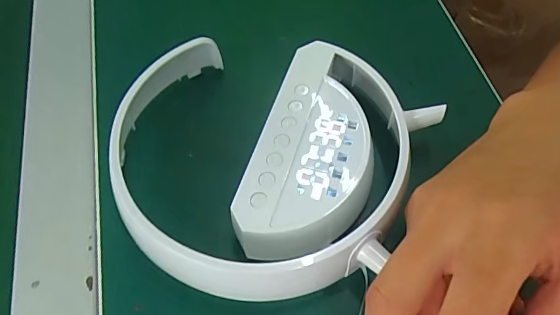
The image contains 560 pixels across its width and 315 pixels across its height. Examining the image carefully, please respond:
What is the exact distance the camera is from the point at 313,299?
0.20 metres

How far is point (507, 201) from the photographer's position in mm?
150

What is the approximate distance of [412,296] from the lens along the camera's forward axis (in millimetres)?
160

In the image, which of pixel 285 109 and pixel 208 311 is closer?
pixel 208 311

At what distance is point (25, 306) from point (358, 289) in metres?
0.16

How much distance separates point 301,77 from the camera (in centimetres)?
23.8

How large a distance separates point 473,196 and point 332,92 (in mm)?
100

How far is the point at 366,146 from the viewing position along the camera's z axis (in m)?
0.21

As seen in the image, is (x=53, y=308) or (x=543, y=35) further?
(x=543, y=35)

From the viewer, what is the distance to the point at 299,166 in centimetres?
21.1

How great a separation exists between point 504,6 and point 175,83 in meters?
0.35

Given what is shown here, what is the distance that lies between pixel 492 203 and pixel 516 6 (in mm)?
361

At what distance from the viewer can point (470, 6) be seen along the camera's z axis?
1.386 ft

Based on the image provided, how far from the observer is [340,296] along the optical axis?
201 mm

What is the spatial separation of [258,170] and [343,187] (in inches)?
1.65

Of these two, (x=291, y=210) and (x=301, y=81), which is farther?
(x=301, y=81)

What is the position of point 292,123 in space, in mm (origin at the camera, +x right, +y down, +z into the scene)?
(7, -18, 224)

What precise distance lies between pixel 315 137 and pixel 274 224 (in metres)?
0.05

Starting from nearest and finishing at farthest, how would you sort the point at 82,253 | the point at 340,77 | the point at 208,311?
1. the point at 208,311
2. the point at 82,253
3. the point at 340,77

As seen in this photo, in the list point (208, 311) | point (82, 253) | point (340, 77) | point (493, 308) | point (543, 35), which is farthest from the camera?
point (543, 35)

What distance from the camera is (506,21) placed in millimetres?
441

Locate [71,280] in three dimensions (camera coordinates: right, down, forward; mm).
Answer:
(-105, 62, 214)

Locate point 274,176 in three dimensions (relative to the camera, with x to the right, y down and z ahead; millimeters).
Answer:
(-3, 9, 209)
